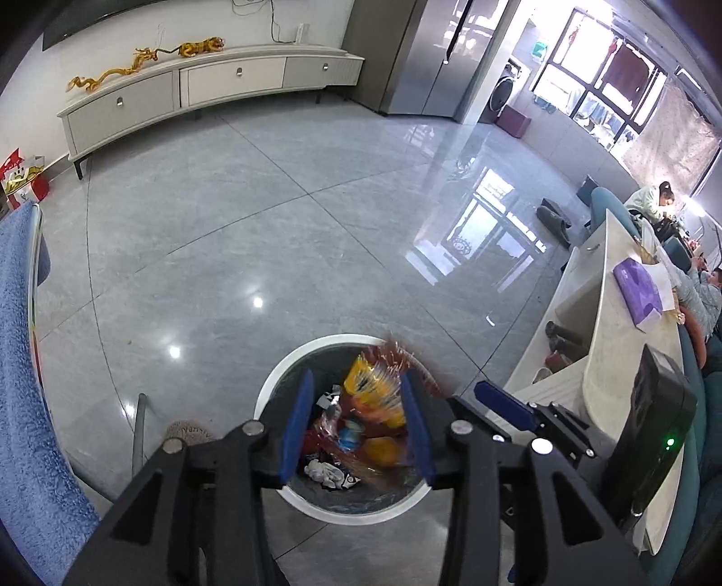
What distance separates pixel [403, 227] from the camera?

90.9 cm

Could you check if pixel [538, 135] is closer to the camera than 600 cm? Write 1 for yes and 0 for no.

1

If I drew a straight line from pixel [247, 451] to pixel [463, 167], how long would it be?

167.0 cm

